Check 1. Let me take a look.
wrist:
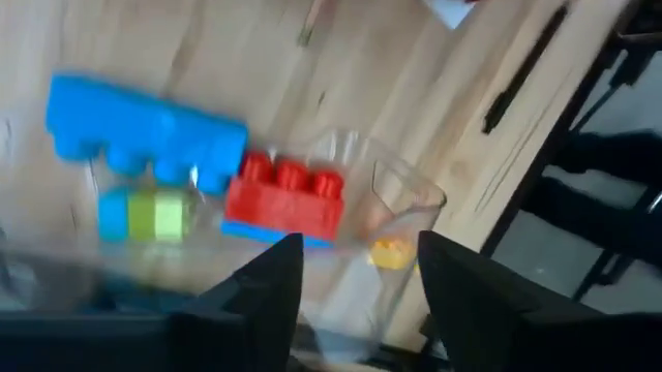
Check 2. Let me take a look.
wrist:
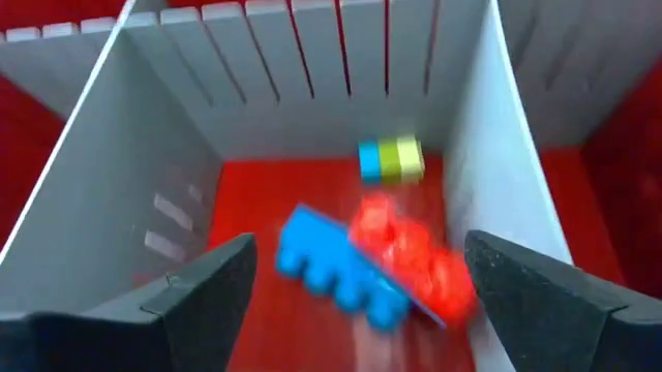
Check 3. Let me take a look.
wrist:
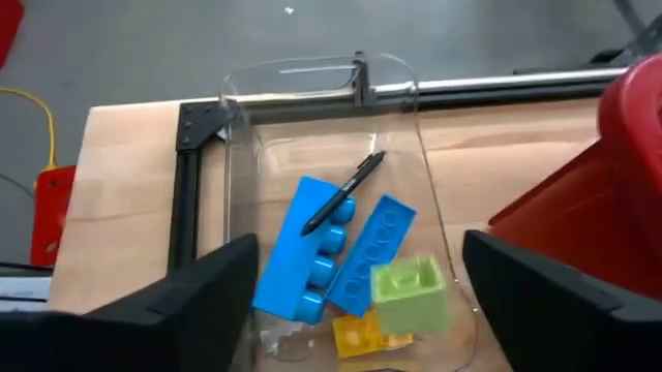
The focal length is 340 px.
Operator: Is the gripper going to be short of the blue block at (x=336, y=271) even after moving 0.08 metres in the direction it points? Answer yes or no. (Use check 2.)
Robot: yes
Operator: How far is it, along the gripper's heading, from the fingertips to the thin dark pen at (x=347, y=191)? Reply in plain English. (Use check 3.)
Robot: The along-axis distance from the fingertips to the thin dark pen at (x=347, y=191) works out to 0.21 metres.
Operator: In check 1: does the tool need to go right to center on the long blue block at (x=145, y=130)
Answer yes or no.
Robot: no
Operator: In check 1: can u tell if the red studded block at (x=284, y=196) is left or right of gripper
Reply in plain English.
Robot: To center on the red studded block at (x=284, y=196), the arm must translate left.
